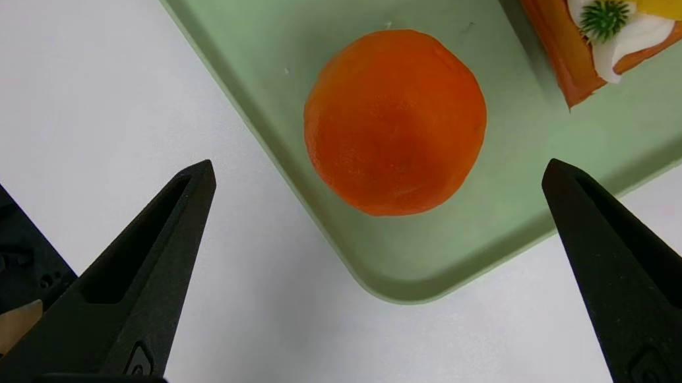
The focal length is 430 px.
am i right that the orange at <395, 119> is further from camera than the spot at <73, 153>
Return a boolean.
false
